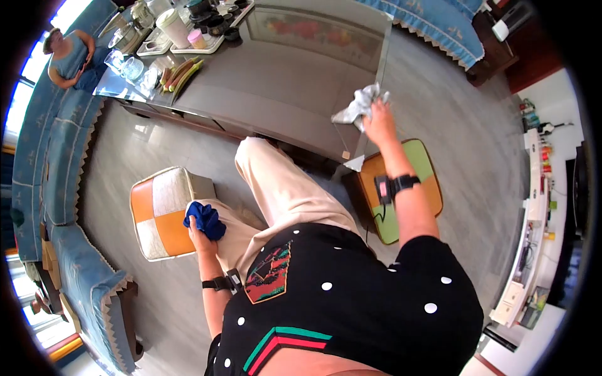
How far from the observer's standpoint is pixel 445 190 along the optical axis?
1015 millimetres

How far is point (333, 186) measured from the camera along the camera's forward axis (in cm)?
96.9

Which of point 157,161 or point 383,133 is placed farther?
point 157,161

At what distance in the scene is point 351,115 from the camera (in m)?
0.486

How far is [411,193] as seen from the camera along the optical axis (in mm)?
357

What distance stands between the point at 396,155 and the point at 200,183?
37.47 inches

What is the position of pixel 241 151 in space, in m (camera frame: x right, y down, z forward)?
(-0.156, -0.112, 0.542)

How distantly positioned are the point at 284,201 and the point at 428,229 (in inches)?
14.12

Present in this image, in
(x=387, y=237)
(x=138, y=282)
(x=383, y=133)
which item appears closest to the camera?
(x=383, y=133)

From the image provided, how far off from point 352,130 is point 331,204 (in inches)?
8.43

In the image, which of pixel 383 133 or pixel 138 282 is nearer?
pixel 383 133

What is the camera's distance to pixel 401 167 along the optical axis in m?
0.389

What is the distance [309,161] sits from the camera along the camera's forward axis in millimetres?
790

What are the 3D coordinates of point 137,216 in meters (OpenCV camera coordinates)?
(-0.667, 0.112, 0.613)

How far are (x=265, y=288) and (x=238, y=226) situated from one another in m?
0.359

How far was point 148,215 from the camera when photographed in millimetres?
602

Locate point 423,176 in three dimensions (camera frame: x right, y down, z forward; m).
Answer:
(0.480, -0.052, 0.603)

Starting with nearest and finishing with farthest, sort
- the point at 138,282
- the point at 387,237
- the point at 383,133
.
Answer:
the point at 383,133, the point at 387,237, the point at 138,282

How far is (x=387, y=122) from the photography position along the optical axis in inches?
16.93

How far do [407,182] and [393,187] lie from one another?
35 mm

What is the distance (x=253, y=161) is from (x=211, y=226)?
21.1 cm

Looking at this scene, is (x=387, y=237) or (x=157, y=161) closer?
(x=387, y=237)

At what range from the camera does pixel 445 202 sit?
1.012 m
